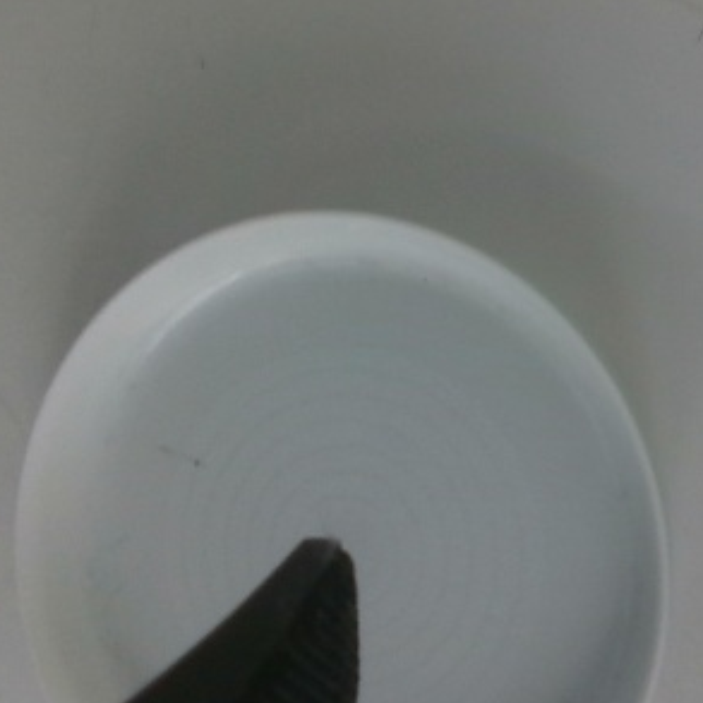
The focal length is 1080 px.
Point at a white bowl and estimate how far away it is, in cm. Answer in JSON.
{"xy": [325, 385], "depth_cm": 30.4}
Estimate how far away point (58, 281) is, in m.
0.328
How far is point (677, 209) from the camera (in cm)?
29.4
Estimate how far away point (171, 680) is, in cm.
8.5
